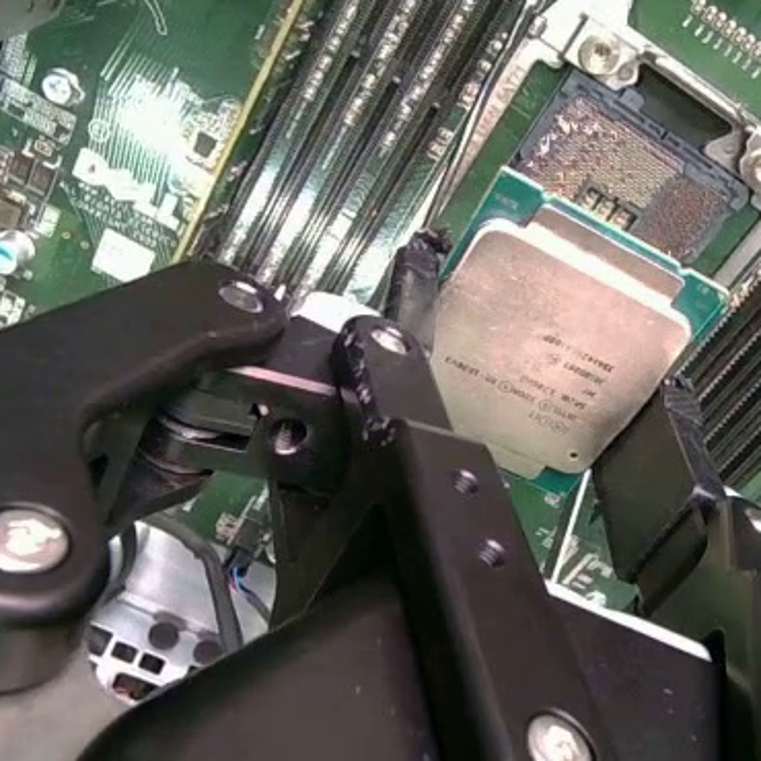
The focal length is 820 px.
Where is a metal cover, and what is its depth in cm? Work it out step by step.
Position in the image: (558, 332)
Edge pixels: (453, 274), (640, 405)
Size in pixels = sqrt((640 - 453)**2 + (405 - 274)**2) = 228 px
True size ~ 4.2 cm
Distance from the camera = focal length * true size / size in pixels = 820 * 4.2 / 228 = 15.1 cm
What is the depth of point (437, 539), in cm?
7.7
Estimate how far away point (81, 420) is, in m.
0.075
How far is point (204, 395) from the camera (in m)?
0.102
